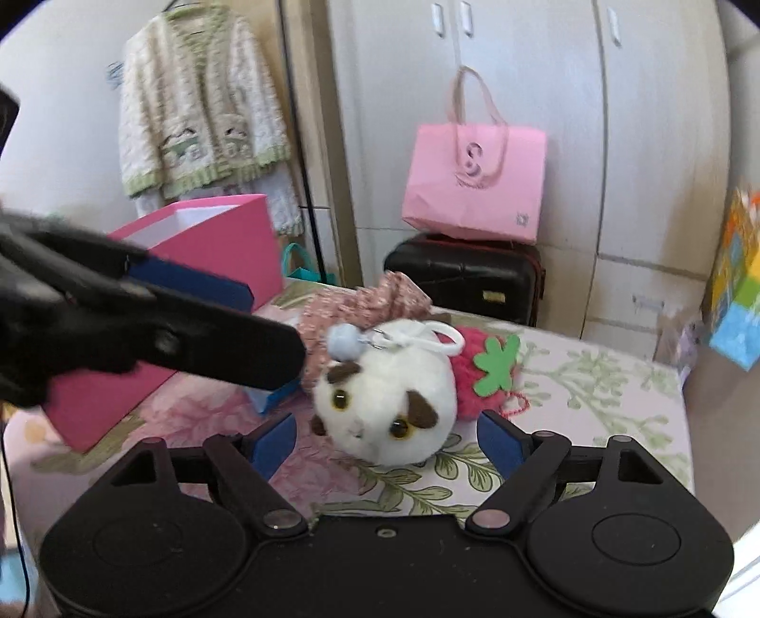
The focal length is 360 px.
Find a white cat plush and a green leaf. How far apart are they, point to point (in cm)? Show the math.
White cat plush: pixel (386, 406), depth ≈ 15.5 cm
Green leaf: pixel (433, 492), depth ≈ 17.2 cm
Gap across the image ≈ 5.6 cm
Depth gap = 17.2 - 15.5 = 1.7 cm
Total distance = √(gap across the image² + depth gap²) = √(5.6² + 1.7²) = 5.9 cm
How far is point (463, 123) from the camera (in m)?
0.748
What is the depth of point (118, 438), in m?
0.210
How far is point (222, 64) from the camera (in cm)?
77.9
